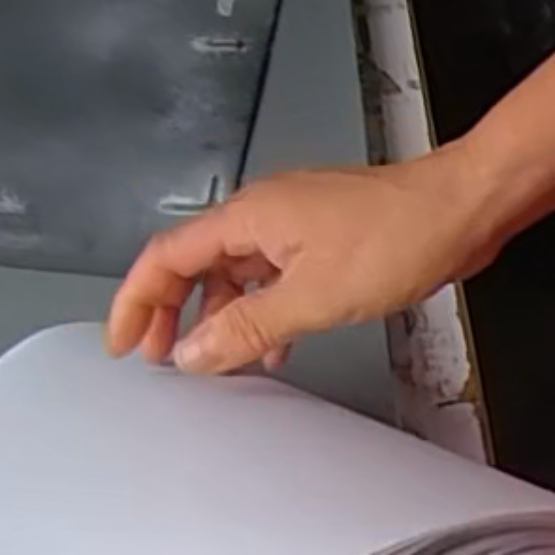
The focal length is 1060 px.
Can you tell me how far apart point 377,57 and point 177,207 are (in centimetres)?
19.4

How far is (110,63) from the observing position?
2.149 ft

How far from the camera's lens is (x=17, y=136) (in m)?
0.625

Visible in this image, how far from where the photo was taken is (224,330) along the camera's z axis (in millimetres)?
382

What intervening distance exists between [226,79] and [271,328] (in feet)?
0.968

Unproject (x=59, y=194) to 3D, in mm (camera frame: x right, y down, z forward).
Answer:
(-122, -46, 601)

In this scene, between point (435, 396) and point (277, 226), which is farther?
point (435, 396)

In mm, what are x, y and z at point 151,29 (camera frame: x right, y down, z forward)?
(-78, -153, 665)

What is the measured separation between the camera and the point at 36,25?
668mm

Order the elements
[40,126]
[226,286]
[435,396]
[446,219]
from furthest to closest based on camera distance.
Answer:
1. [40,126]
2. [435,396]
3. [226,286]
4. [446,219]

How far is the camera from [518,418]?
1061 millimetres

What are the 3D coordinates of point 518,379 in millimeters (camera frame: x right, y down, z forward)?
(242, 102, 1052)

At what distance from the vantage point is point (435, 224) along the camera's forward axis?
1.178ft

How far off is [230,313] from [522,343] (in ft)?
2.313

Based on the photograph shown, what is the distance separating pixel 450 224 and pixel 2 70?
1.257 feet

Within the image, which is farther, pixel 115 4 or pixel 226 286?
pixel 115 4

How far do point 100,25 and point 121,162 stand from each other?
0.350 ft

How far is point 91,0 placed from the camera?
673mm

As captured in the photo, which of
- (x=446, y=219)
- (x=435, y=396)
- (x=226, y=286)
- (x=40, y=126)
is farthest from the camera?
(x=40, y=126)

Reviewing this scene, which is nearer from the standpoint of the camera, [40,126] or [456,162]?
[456,162]

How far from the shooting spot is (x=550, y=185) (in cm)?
36.4

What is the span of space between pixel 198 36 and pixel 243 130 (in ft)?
0.262

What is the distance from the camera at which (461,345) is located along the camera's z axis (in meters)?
0.574
